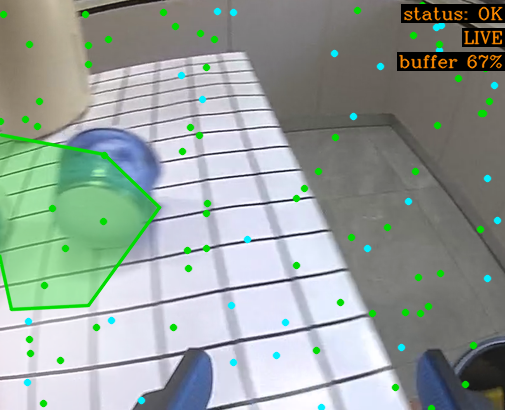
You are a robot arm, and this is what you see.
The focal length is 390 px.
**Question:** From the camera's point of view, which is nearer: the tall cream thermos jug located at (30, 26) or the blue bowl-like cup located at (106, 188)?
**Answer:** The blue bowl-like cup

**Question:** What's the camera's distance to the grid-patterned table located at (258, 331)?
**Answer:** 22.1 cm

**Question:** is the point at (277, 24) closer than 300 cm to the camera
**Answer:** Yes

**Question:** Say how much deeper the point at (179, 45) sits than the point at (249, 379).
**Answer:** 134.3 cm

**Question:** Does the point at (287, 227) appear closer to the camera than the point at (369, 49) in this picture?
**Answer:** Yes

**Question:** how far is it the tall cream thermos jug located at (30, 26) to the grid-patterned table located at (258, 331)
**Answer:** 37.4 cm

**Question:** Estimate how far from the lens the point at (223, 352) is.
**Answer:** 21.2 cm

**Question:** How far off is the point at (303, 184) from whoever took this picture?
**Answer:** 32.4 cm

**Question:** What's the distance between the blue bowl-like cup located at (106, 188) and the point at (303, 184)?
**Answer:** 16.3 cm

